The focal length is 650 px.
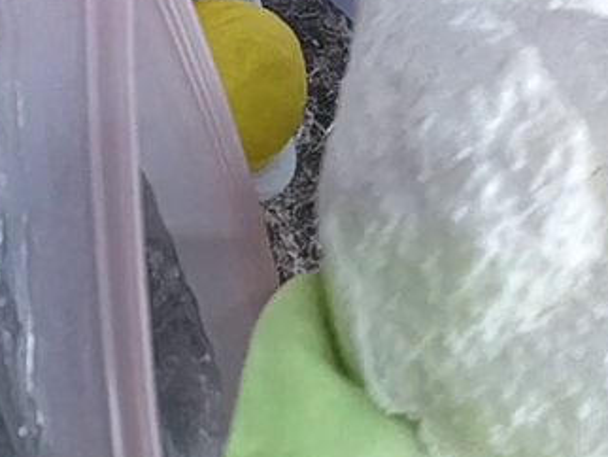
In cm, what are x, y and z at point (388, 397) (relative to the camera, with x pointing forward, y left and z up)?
(7.7, -1.1, -2.0)

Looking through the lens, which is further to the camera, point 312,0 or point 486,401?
point 312,0

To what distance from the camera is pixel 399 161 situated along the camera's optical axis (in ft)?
0.24

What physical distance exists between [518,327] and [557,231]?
1.2cm

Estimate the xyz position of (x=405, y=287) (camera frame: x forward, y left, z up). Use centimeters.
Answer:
(7.4, -1.2, -0.7)

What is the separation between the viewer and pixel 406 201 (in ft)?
0.24

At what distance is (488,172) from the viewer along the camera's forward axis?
0.229 ft

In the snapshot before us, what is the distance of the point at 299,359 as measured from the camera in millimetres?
77

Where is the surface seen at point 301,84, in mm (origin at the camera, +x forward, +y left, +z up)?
(275, 0, 62)

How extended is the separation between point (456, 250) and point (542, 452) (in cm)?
2.9

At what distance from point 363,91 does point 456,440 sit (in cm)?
4.5

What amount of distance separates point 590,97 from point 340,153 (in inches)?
1.27

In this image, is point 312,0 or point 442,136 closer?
point 442,136

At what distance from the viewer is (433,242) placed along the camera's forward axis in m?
0.07

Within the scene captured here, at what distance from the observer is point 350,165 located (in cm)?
7.8

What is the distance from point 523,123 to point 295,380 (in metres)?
0.04

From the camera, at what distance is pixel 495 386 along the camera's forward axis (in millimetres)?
76

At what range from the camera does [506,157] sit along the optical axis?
70mm

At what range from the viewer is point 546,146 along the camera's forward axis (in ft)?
0.23
